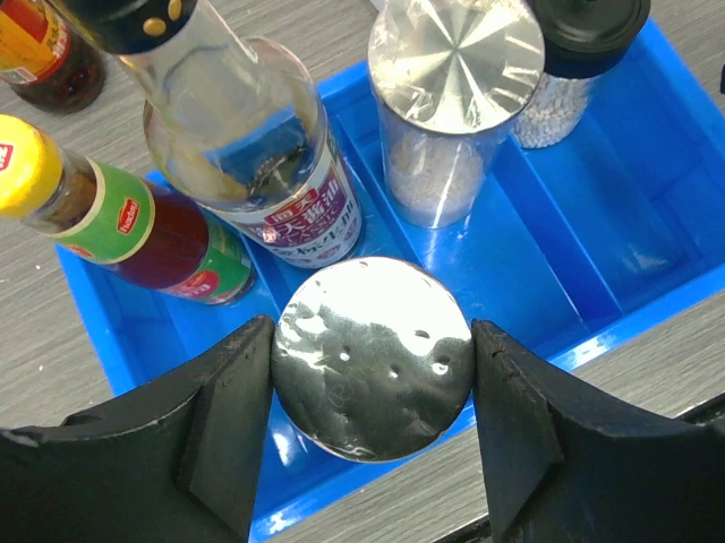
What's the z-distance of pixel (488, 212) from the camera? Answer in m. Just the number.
0.333
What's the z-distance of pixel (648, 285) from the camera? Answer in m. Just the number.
0.313
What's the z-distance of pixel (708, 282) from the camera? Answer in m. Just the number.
0.233
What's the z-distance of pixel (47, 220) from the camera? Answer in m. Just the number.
0.174
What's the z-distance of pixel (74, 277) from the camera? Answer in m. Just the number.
0.267
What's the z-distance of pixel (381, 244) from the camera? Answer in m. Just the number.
0.334
